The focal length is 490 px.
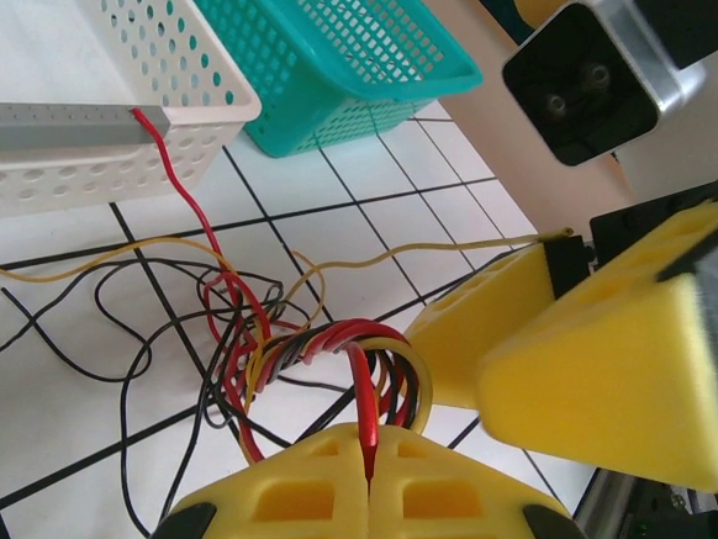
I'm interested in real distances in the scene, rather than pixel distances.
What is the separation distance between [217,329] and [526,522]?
23.7 cm

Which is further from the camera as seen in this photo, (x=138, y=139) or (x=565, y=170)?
(x=565, y=170)

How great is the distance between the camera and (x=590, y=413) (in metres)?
0.081

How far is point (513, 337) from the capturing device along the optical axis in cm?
9.2

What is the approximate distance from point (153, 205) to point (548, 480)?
1.129 ft

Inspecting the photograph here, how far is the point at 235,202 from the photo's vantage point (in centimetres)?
33.8

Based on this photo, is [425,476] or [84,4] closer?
[425,476]

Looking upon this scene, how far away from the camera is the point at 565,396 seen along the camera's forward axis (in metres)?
0.082

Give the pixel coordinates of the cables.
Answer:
[323, 345]

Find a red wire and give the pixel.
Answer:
(363, 395)

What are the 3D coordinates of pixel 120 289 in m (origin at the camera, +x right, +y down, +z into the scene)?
(-0.125, 0.010, 0.254)

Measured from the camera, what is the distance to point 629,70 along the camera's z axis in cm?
12.7

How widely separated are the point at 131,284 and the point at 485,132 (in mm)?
570

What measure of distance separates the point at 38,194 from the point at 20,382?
0.294ft

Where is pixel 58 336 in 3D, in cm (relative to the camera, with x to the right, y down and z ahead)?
(-14.0, 3.1, 22.4)

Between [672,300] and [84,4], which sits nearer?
[672,300]

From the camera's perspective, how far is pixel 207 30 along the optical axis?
0.927ft

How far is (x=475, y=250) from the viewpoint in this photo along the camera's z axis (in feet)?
1.642

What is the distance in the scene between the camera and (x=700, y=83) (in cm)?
12.6
